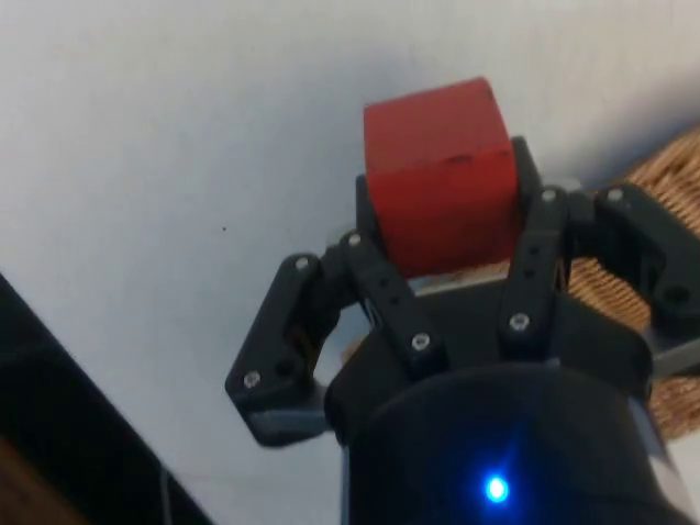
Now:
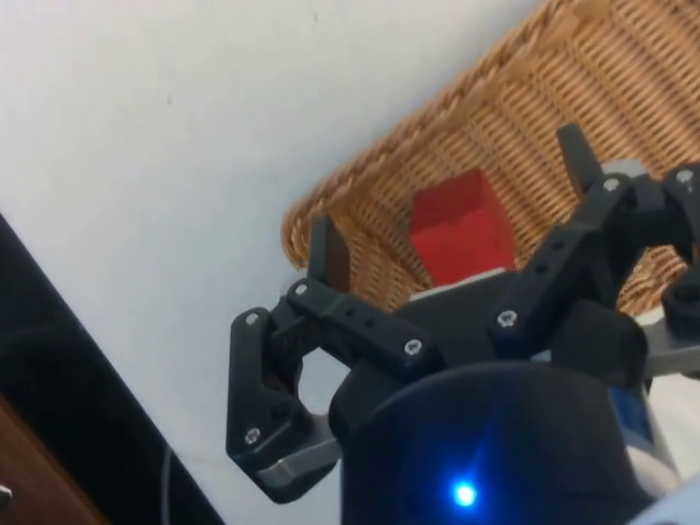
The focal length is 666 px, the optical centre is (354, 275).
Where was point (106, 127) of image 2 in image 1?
[156, 250]
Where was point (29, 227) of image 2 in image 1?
[71, 335]
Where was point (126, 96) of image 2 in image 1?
[179, 223]
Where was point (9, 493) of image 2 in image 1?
out of view
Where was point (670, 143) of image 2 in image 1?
out of view
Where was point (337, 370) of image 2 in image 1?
hidden
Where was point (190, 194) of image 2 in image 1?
[240, 306]
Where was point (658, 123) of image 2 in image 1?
out of view
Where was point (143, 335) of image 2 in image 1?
[184, 424]
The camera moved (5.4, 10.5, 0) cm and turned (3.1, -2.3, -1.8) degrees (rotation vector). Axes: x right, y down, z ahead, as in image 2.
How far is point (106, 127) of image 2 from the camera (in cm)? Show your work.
In image 1: (156, 250)
Lens distortion: small
With the camera's turn undone = (156, 250) rotated by (-3.1, 2.3, 1.8) degrees = (185, 280)
Parallax in y = 280 − 127 = 153 px
Pixels from centre = 280 − 275 = 5 px
Depth = (focal length × move down − pixels from centre × move ahead) ÷ parallax = (666 × 10.5 − 5 × 0) ÷ 153 = (6993 − 0) ÷ 153 = 6993 ÷ 153 = 45.7 cm
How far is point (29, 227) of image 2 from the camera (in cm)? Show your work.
In image 1: (71, 335)
Lens distortion: small
With the camera's turn undone = (71, 335) rotated by (-3.1, 2.3, 1.8) degrees = (98, 362)
Parallax in y = 362 − 227 = 135 px
Pixels from centre = 362 − 275 = 87 px
Depth = (focal length × move down − pixels from centre × move ahead) ÷ parallax = (666 × 10.5 − 87 × 0) ÷ 135 = (6993 − 0) ÷ 135 = 6993 ÷ 135 = 51.8 cm
